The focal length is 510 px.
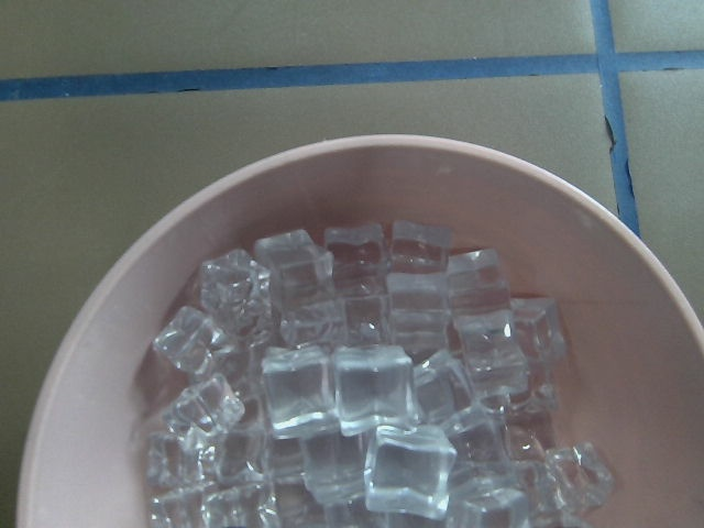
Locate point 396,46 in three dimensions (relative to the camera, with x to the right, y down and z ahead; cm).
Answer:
(2.2, -10.8, 25.4)

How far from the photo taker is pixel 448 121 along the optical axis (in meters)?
0.253

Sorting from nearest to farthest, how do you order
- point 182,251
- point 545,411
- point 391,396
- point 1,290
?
point 182,251 → point 391,396 → point 545,411 → point 1,290

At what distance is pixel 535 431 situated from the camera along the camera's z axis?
0.199 meters

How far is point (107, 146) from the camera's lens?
0.236m

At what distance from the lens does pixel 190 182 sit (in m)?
0.238

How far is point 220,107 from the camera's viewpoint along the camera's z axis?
242mm

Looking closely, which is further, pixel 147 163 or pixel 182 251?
pixel 147 163

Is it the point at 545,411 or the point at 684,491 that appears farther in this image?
the point at 545,411

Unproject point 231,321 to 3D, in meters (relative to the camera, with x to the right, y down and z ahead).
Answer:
(-0.043, 0.021, 0.181)

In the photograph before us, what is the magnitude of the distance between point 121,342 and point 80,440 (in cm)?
3.0

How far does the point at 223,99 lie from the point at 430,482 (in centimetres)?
18.9

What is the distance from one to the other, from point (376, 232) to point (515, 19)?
5.94 inches

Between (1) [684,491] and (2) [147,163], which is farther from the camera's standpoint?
(2) [147,163]

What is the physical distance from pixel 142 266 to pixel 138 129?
0.400 ft

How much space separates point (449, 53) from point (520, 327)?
145mm

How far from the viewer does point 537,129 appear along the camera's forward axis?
0.258m

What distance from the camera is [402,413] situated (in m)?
0.177

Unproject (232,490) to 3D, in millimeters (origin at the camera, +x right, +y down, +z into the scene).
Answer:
(-43, 81, 180)

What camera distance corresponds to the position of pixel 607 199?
0.259 m

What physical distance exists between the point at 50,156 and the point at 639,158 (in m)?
0.288

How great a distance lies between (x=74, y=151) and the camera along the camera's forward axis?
9.21 inches

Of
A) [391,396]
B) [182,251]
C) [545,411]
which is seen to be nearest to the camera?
[182,251]
